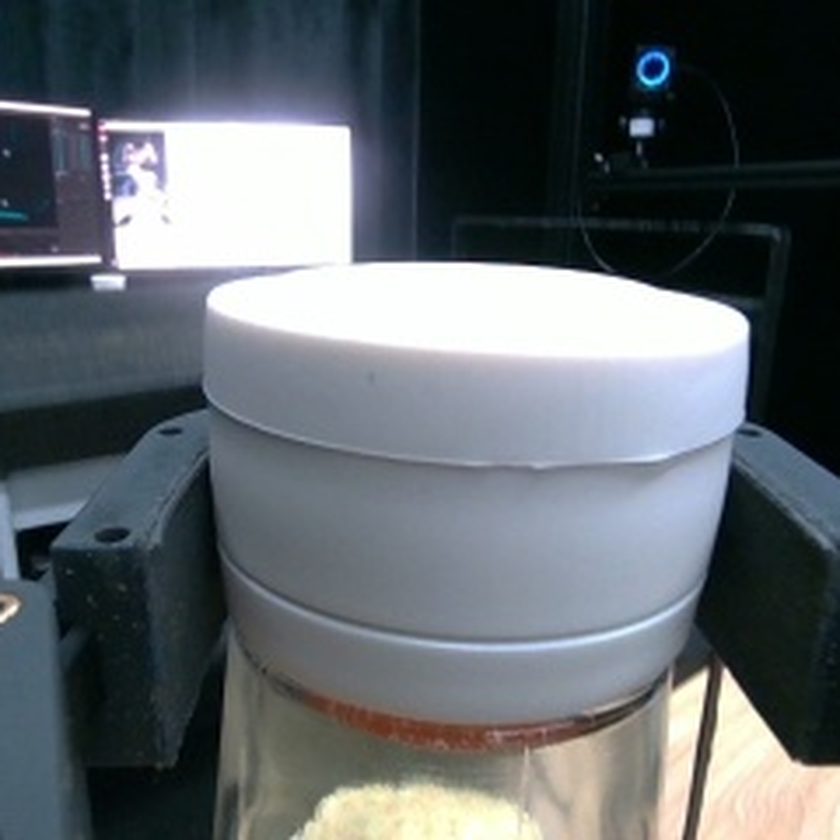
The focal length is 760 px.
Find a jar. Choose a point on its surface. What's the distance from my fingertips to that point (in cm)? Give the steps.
Where the fingertips would meet: pixel (439, 471), depth ≈ 11.4 cm
Jar: pixel (474, 414), depth ≈ 6.3 cm
Ahead = object depth - fingertip depth = 6.3 - 11.4 = -5.1 cm
Right of the fingertips ≈ -0.1 cm
Down from the fingertips ≈ -0.8 cm
Distance = √(ahead² + right² + down²) = √((-5.1)² + (-0.1)² + (-0.8)²) = 5.2 cm
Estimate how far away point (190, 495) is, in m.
0.082
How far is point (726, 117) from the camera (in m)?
1.276
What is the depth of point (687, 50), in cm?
131.2
